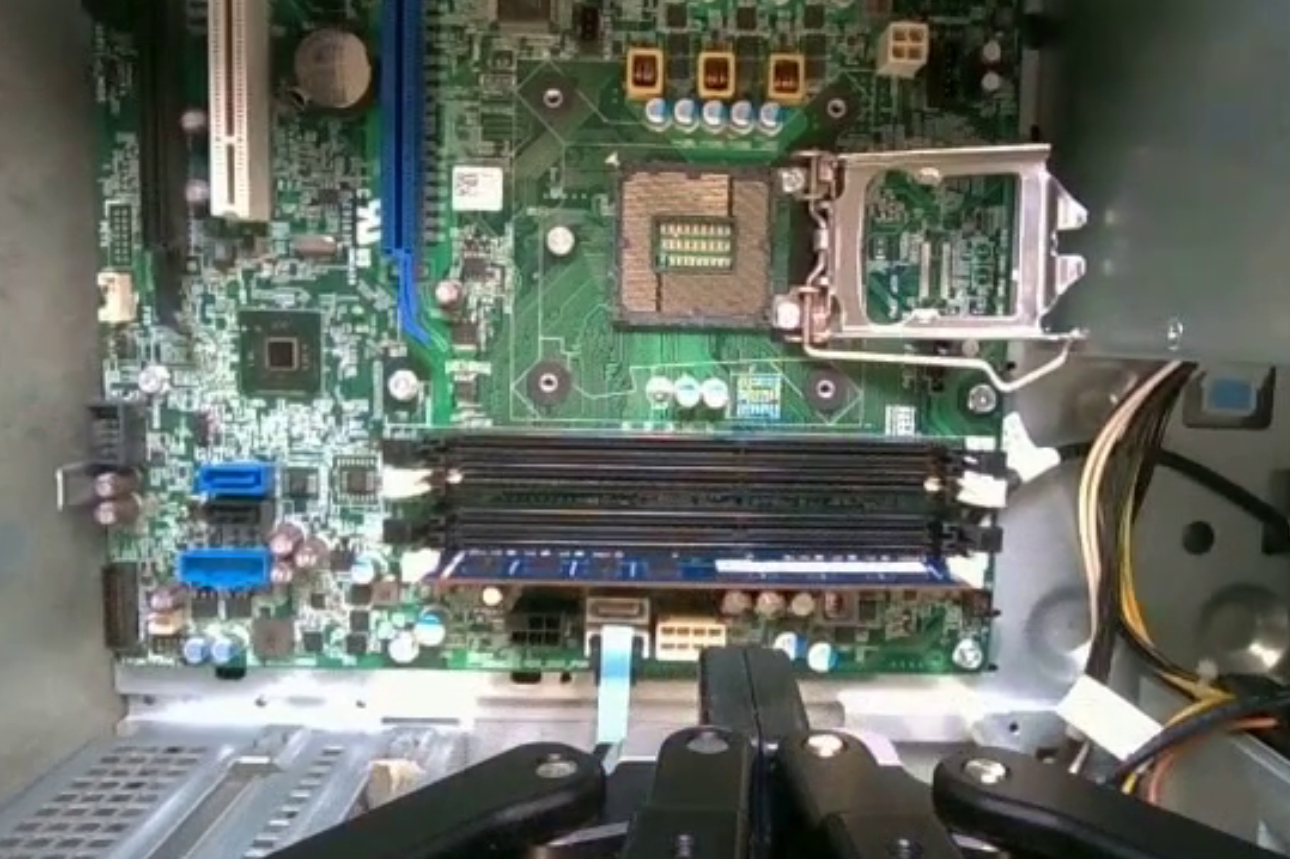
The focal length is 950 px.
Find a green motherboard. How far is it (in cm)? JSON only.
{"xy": [558, 350], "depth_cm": 25.5}
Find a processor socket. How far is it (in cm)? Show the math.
Position in the image: (690, 242)
Edge pixels: (694, 171), (694, 326)
Apparent size = 326 - 171 = 155 px
Actual size ≈ 4.1 cm
Distance from the camera = focal length * actual size / apparent size = 950 * 4.1 / 155 = 25.1 cm
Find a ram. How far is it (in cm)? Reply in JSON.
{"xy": [700, 558], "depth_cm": 24.9}
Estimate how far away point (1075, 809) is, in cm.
9.9
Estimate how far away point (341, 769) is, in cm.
24.6
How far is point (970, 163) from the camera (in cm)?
23.7
